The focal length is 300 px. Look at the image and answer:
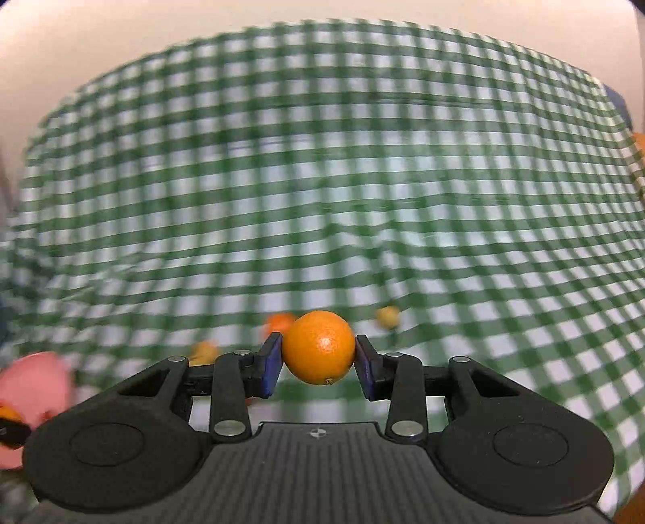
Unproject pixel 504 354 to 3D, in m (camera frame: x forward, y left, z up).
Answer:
(0.283, -0.207, -0.095)

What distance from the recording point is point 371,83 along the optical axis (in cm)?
51.9

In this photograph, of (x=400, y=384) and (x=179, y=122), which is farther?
(x=179, y=122)

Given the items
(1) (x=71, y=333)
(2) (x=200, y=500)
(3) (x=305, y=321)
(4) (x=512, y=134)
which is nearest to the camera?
(2) (x=200, y=500)

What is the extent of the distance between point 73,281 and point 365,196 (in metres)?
0.601

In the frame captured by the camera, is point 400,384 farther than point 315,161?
No

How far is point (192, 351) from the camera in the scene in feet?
1.095

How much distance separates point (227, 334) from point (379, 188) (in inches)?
14.84

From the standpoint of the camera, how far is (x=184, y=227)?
542 millimetres

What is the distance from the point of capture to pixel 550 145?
1.710ft

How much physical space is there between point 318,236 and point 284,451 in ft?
1.524

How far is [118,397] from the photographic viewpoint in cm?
6.0

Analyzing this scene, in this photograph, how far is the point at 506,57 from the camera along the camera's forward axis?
1.638 ft

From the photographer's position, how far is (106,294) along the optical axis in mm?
428

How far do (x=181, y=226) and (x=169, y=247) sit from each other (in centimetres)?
4.7

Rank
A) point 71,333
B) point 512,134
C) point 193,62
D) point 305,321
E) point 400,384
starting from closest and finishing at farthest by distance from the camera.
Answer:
point 400,384 → point 305,321 → point 71,333 → point 193,62 → point 512,134

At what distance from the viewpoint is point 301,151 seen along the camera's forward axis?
55.0cm

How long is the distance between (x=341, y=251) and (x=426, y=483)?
0.433m

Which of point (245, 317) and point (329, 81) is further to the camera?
point (329, 81)

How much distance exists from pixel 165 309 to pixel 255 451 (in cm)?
41.0

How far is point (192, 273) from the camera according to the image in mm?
464

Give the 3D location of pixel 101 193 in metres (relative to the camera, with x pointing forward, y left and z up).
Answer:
(0.504, 0.463, 0.162)

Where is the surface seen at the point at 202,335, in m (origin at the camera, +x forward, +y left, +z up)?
(0.357, 0.149, -0.083)
